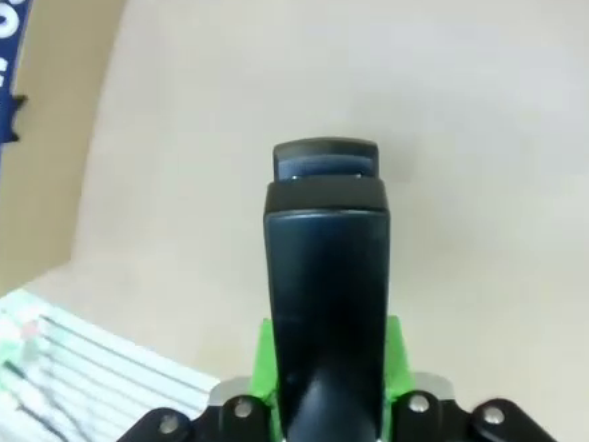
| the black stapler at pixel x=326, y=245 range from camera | 101 millimeters |
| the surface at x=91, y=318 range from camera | 353 millimeters |
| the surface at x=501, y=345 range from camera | 282 millimeters |
